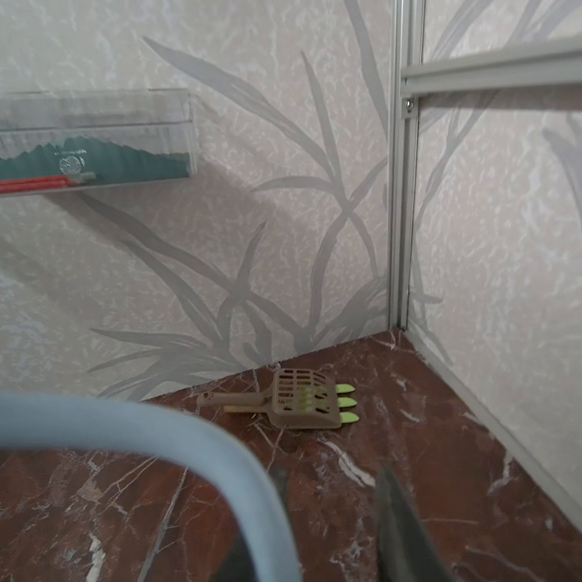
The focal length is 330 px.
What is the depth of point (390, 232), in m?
0.582
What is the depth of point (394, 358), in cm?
56.2
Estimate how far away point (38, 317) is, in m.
0.467
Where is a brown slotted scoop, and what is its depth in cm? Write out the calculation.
Pixel: (299, 403)
Edges: (277, 427), (279, 370)
Size in pixels = √((279 - 277)² + (427 - 370)²) = 57 px
Actual size ≈ 7.7 cm
Depth = focal length · actual size / size in pixels = 330 · 7.7 / 57 = 44.6 cm
